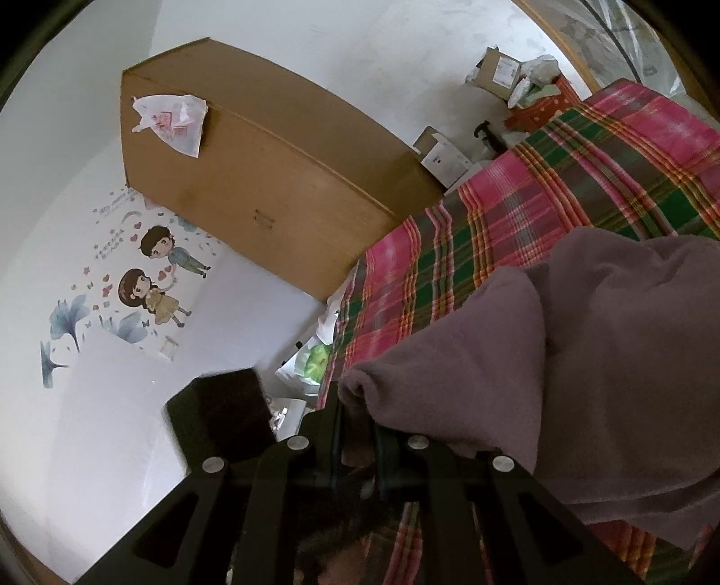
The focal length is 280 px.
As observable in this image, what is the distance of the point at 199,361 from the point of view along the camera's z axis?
1197 millimetres

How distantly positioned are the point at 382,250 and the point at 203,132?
84.5 centimetres

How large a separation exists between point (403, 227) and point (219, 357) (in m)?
1.139

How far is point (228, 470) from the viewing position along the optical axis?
0.065 meters

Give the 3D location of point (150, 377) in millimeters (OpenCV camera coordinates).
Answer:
(-1000, 300, 1038)

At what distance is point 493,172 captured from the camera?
359 mm

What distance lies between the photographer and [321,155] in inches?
32.95

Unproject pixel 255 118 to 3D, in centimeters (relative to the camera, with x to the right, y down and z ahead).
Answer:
(-35.2, -68.1, 73.1)

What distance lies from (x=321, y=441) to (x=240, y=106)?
3.547 feet

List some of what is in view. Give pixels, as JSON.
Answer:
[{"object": "mauve garment", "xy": [608, 374]}]

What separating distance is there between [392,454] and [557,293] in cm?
17.4

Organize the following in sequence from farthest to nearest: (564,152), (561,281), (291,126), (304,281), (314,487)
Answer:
(304,281) > (291,126) > (564,152) > (561,281) > (314,487)

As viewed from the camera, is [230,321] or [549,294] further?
[230,321]

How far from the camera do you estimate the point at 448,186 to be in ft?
3.724

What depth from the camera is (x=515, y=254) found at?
0.264 m

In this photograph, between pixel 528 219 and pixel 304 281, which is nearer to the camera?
pixel 528 219

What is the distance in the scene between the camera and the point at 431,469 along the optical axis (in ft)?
0.219

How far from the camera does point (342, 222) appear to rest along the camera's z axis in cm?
102.0
